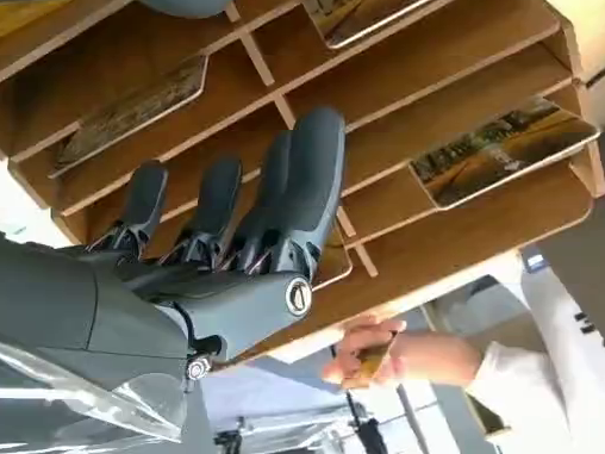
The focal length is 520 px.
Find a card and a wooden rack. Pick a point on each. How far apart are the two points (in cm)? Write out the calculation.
Card: pixel (541, 132), depth ≈ 17.8 cm
Wooden rack: pixel (478, 54), depth ≈ 18.6 cm
Difference across the image ≈ 3.4 cm
Depth difference = 18.6 − 17.8 = 0.8 cm
Distance = √(difference across the image² + depth difference²) = √(3.4² + 0.8²) = 3.5 cm
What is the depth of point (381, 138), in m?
0.21
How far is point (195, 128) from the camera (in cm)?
19.5
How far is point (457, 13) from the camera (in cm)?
20.0
